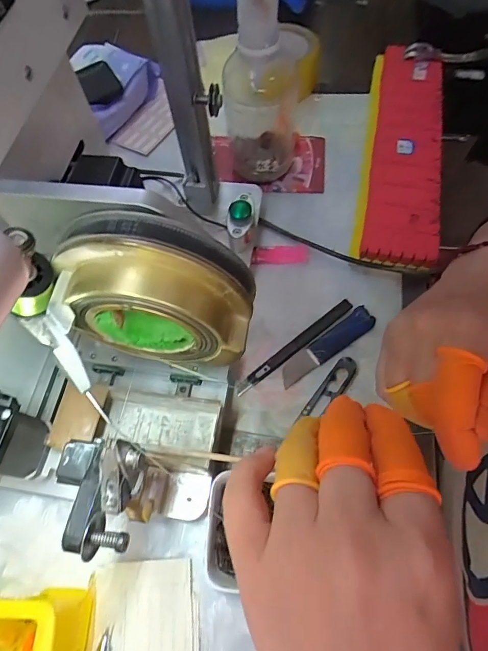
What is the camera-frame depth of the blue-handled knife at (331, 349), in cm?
37.5
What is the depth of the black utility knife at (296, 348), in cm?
37.7
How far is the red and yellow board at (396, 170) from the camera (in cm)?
45.9
